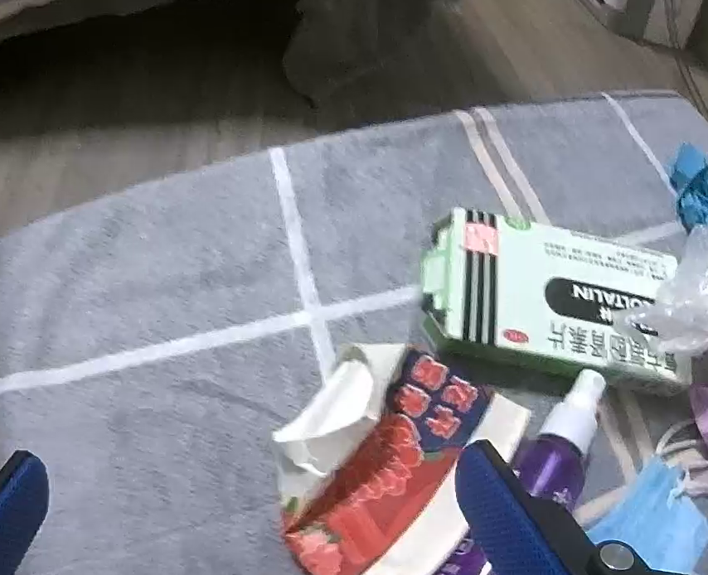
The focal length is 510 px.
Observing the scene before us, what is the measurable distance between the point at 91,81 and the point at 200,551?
0.756 m

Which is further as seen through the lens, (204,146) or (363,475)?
(204,146)

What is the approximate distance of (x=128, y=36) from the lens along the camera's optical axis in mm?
754

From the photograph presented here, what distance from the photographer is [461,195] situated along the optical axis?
265mm

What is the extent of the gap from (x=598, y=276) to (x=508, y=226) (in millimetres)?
50

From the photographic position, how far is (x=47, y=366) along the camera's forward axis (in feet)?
0.639

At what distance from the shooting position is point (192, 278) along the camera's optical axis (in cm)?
22.6

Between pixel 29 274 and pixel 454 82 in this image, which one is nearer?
pixel 29 274

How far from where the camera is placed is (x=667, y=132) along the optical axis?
31.6cm

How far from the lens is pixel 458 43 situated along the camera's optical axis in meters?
0.772

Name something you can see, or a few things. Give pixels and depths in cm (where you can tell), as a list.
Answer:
- blue mask (651,524): 16.2 cm
- grey rug (170,277): 22.5 cm
- red tissue pack (385,475): 16.9 cm
- pale green medicine box (543,293): 21.5 cm
- blue crumpled wad (705,199)

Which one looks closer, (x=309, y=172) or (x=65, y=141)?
(x=309, y=172)

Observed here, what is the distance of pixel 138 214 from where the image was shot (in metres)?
0.243

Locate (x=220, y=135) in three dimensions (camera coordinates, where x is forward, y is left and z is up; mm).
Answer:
(614, 164, 195)

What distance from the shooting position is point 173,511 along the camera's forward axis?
0.559 ft

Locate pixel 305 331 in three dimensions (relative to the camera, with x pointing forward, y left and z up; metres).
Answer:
(0.217, 0.021, -0.019)

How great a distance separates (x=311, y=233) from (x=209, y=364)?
80mm

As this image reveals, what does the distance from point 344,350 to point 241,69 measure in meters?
0.615
